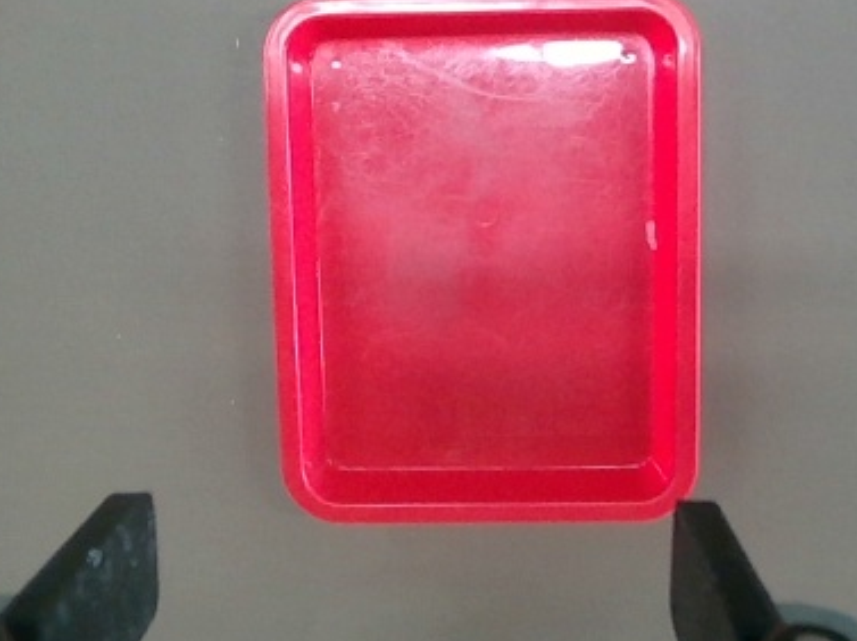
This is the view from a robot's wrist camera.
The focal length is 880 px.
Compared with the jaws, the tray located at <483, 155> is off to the right.
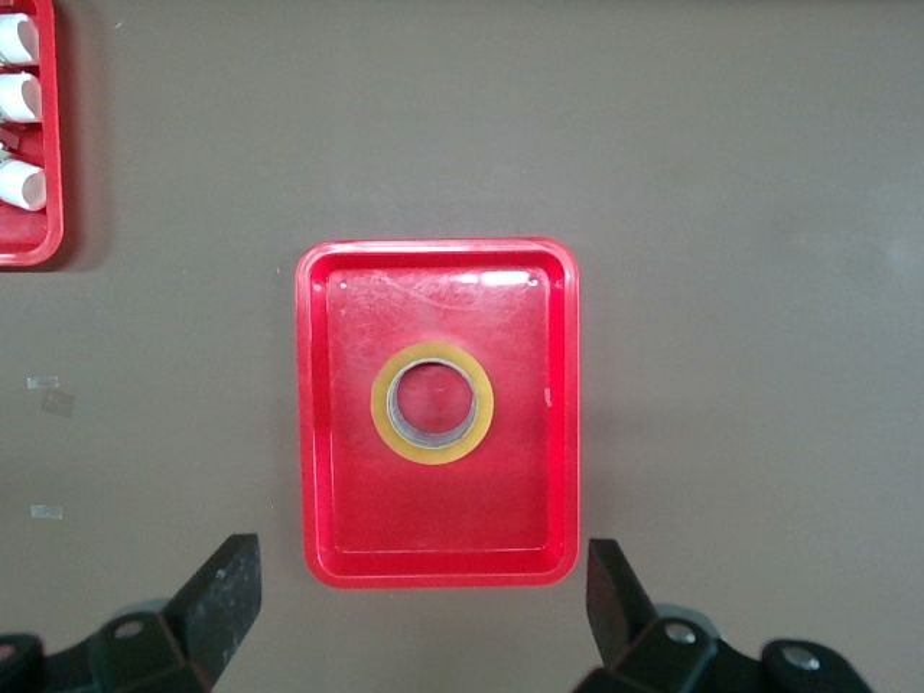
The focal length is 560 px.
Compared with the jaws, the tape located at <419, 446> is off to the left.
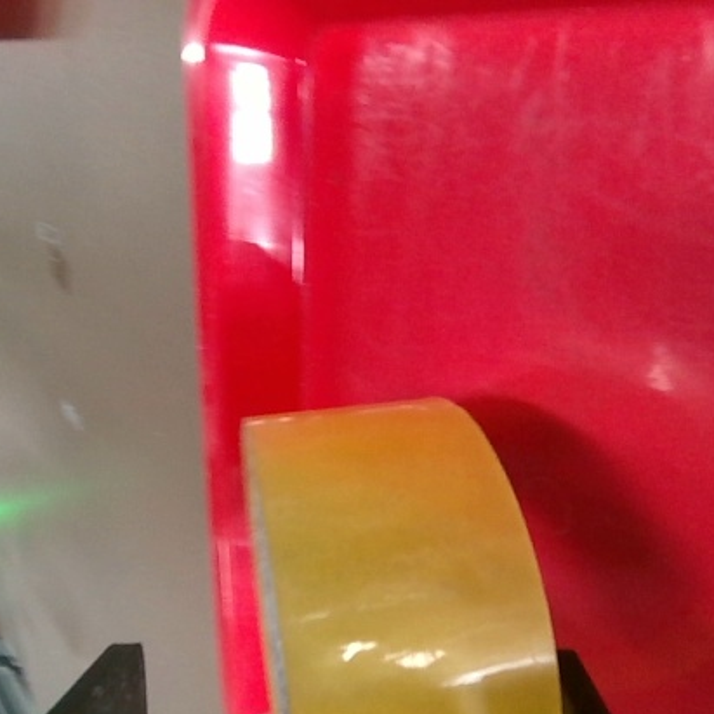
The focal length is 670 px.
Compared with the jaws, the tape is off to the right.
